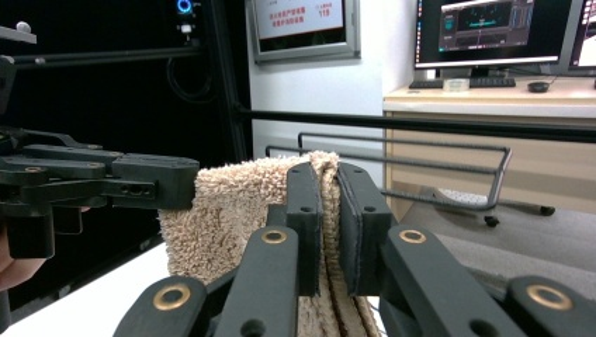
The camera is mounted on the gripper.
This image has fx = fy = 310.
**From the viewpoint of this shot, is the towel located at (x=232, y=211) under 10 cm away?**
no

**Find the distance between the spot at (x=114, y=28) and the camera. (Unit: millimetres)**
1221 mm

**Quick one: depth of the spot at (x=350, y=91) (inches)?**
56.7 in

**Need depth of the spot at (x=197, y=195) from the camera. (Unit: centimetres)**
15.8 cm

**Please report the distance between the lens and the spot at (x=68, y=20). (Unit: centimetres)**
109.9 cm

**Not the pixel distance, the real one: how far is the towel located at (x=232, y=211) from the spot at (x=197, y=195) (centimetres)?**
2.9 cm

